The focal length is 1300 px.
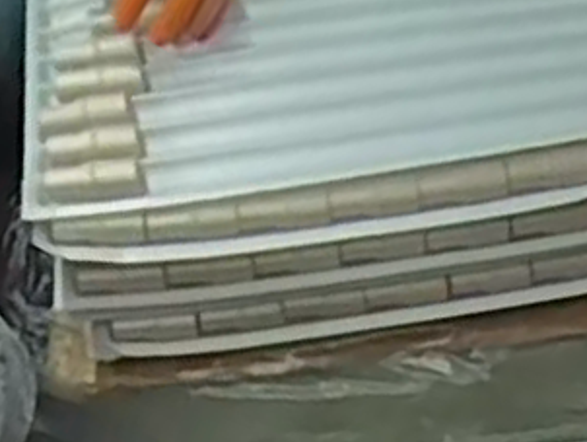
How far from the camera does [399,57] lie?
0.90m

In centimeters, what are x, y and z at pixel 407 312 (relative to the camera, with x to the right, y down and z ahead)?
(8.0, 6.4, 91.0)

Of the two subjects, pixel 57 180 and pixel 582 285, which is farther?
pixel 582 285

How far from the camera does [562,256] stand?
889 millimetres

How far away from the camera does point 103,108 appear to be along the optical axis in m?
0.86

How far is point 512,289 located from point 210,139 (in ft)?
0.77

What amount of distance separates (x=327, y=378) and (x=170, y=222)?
0.17m

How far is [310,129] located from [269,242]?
0.263 feet

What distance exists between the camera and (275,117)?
873mm

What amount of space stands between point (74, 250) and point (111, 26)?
0.16 m

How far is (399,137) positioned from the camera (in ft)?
2.75

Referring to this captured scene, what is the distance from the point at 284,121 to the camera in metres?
0.87

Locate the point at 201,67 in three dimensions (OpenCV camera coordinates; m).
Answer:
(-0.061, -0.103, 0.898)

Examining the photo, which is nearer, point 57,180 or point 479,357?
point 57,180

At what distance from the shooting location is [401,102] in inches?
34.29

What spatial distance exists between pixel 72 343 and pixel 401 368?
23.7 centimetres

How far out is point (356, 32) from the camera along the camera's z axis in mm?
924

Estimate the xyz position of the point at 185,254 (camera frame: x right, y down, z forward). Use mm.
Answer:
(-69, 21, 845)

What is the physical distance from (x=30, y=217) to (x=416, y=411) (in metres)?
0.35

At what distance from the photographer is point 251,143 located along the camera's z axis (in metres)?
0.86
